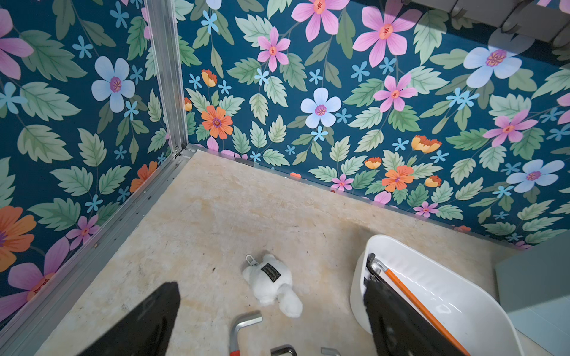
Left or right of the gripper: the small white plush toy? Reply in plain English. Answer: Left for the small white plush toy.
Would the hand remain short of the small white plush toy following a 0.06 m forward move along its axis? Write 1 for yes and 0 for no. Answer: 1
